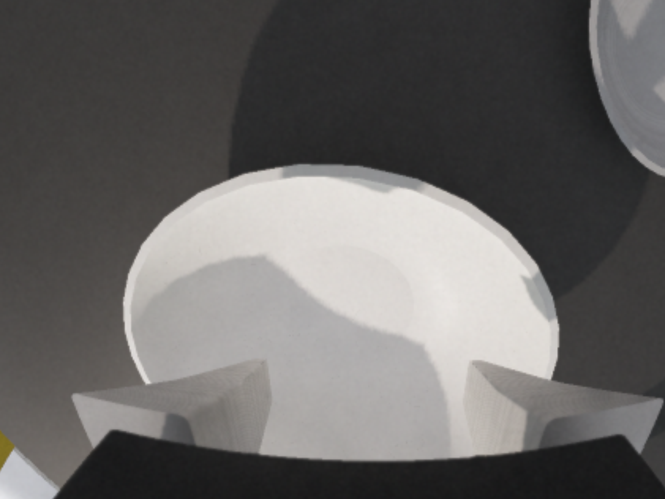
In this picture, how far from the camera is the bowl @ (341, 307), in millimeters? Return JSON.
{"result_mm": 165}
Is the spot at pixel (318, 341) less than 400mm from the camera? Return JSON.
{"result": true}
Checking: how far is the spot at pixel (105, 368) from my camera right now, in millimeters? Return JSON.
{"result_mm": 221}
How far does the bowl @ (341, 307) sit from the spot at pixel (651, 174), in millimeters? Return JSON.
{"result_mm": 159}
Would you say the spot at pixel (522, 138) is behind the spot at pixel (51, 242), depth-wise, from the camera's view? Return JSON.
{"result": false}
Depth of the spot at pixel (651, 174) from the viewer, in millimeters? Return JSON.
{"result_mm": 118}
Quick one: depth of the spot at pixel (386, 204), in millimeters? Return JSON.
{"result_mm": 123}
So how far away from us is the spot at pixel (16, 38) in this picture, in millimeters? Return JSON.
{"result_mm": 117}
